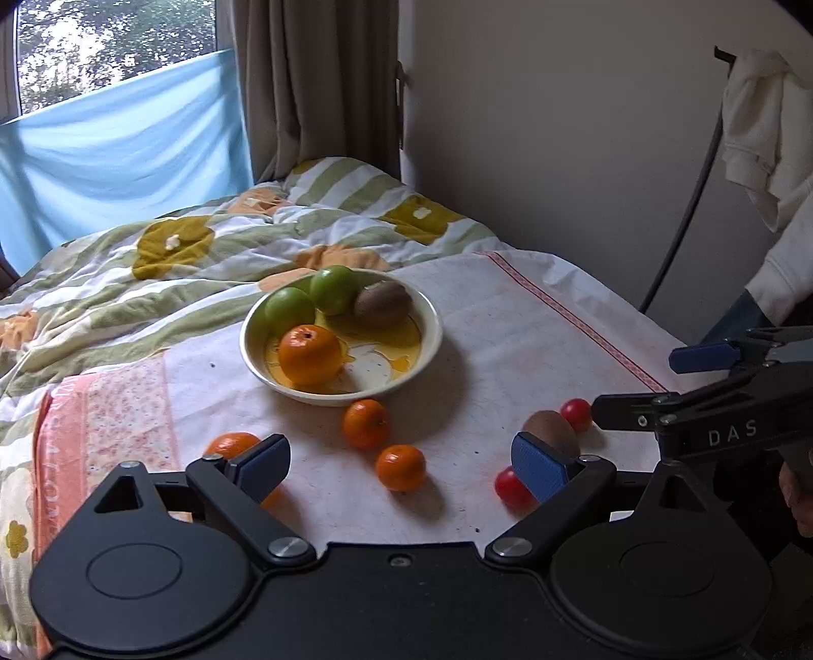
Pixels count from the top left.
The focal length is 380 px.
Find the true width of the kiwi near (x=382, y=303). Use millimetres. Best guess: 62mm.
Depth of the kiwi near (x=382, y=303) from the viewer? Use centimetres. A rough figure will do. That's 38cm.
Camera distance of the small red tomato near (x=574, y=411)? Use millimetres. Depth: 306mm.
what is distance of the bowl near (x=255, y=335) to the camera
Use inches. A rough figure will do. Its depth is about 15in.
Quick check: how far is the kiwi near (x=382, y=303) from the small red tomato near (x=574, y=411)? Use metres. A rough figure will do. The distance is about 0.21m.
